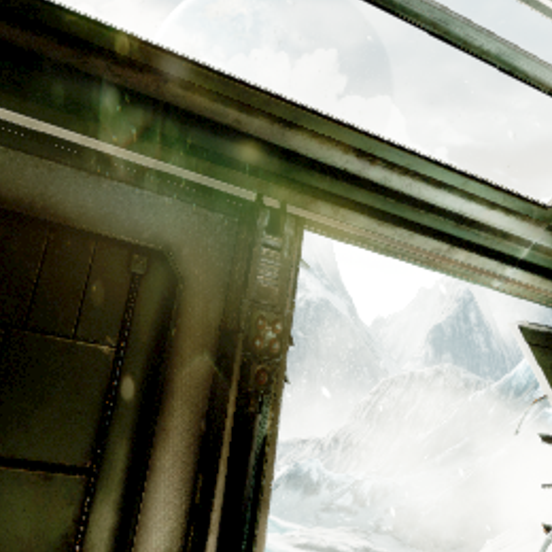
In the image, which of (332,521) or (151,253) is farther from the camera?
(332,521)

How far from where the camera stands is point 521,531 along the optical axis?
1780 centimetres

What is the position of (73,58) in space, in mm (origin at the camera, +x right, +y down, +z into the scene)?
(-864, -919, 2698)

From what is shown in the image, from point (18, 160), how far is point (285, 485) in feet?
59.7

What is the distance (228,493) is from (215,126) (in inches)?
63.7

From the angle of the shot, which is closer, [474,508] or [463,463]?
[474,508]

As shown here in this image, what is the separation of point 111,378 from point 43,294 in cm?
49

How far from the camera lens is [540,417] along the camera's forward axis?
20488 mm

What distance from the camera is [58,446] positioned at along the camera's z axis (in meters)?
3.00

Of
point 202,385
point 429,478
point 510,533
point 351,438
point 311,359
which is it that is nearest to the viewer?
point 202,385

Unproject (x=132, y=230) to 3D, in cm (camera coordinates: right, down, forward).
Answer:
(-68, -23, 317)

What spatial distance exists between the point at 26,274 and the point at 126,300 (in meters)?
0.48

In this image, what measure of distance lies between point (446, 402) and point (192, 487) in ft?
84.8

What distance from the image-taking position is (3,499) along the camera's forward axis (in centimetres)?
287

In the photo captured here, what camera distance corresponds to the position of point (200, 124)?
311 centimetres

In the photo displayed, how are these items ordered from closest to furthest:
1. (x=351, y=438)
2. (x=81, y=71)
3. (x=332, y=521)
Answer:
(x=81, y=71), (x=332, y=521), (x=351, y=438)

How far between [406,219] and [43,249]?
202 cm

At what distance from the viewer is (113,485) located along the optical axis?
3.14 m

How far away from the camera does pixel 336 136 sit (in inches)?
134

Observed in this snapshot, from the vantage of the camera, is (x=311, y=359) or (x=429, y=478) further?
(x=311, y=359)

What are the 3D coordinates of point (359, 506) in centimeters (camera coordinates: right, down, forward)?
(204, 564, 1977)

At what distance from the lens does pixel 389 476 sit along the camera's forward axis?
22.5m

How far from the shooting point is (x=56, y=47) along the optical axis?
2.64 metres
